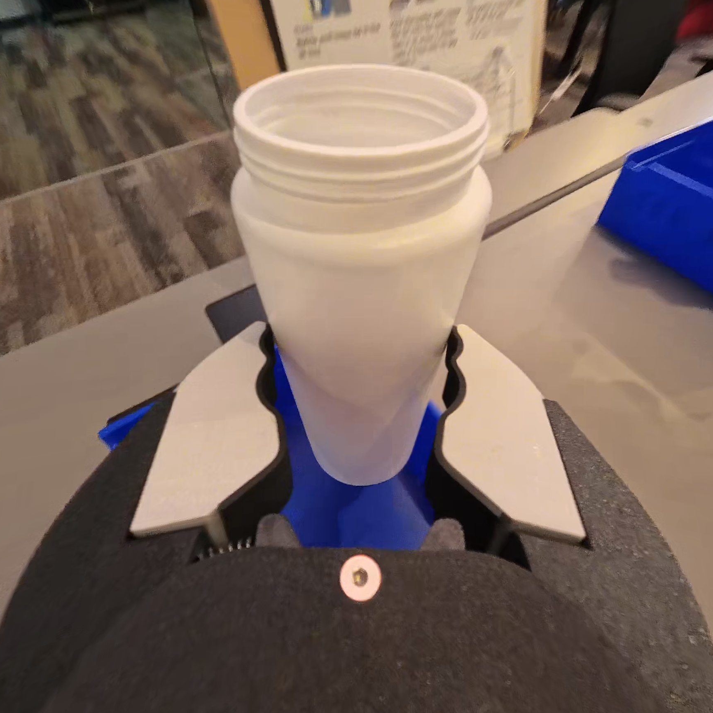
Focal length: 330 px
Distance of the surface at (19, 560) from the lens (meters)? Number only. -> 0.290
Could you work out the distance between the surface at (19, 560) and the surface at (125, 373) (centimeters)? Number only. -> 18.0
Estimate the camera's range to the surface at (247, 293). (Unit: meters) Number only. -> 0.449
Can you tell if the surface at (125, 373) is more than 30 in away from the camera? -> nope
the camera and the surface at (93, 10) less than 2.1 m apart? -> nope
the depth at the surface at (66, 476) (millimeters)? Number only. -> 326
